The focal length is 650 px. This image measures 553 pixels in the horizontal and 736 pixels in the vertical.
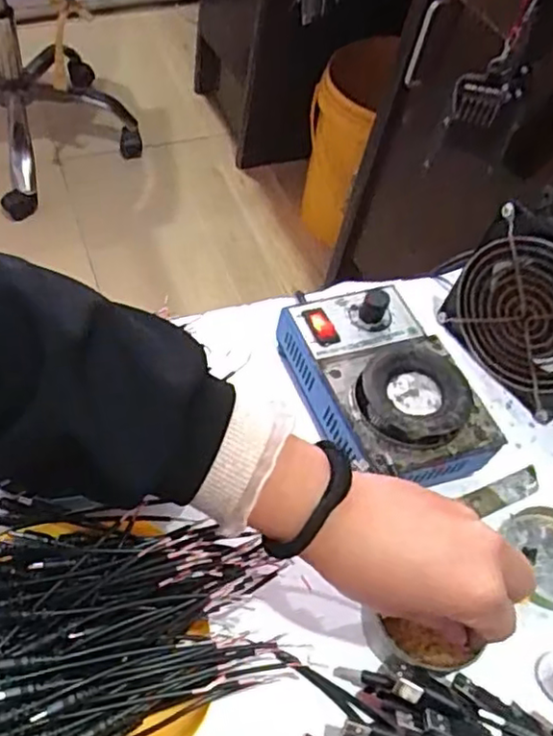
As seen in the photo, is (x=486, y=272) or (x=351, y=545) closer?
(x=351, y=545)

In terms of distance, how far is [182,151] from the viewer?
1526 millimetres

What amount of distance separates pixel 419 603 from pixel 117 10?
193.2 centimetres

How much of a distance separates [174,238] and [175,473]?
1.12 m

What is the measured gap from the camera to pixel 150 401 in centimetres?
27.6

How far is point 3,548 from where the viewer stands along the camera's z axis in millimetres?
338

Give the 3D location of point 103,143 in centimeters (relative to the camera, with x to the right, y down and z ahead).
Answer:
(-40.3, -50.0, 146.8)

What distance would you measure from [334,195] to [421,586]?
3.657 ft

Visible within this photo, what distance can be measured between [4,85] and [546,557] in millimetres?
1345

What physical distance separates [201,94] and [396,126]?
0.81 metres

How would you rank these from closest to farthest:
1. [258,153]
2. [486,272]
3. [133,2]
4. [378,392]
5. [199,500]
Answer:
[199,500] < [378,392] < [486,272] < [258,153] < [133,2]

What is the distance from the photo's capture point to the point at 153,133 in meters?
1.53

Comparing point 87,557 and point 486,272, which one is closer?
point 87,557

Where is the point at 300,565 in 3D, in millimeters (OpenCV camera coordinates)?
(12, 126, 409)

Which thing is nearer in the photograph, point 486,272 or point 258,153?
point 486,272

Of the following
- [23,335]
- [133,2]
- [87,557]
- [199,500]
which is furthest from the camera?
[133,2]

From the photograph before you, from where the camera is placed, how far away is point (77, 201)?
4.320ft

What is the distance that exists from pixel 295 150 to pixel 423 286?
3.179ft

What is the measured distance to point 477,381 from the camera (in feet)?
1.74

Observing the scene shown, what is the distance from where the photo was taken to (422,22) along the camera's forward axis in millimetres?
882

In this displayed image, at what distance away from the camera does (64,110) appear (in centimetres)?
139.3

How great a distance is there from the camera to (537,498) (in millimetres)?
477

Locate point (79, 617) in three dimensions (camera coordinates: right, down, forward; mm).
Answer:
(-106, 134, 320)
